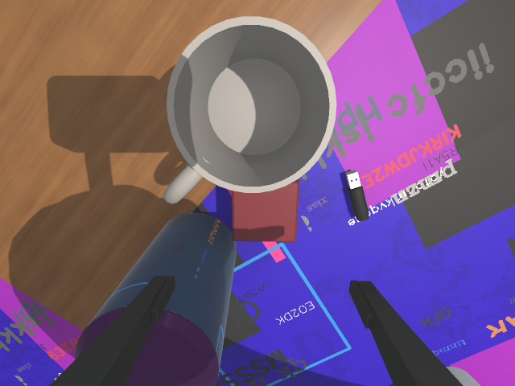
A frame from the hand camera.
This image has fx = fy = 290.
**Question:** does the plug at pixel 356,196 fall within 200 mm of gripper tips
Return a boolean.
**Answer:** true

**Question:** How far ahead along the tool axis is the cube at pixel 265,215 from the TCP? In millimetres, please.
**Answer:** about 75 mm

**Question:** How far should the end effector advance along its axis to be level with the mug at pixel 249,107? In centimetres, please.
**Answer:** about 11.4 cm

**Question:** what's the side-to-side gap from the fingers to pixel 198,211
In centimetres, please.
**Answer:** 5.4 cm left

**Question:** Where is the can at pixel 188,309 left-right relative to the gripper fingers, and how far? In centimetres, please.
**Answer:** 3.3 cm left

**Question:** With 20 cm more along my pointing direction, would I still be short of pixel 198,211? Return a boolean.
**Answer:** false

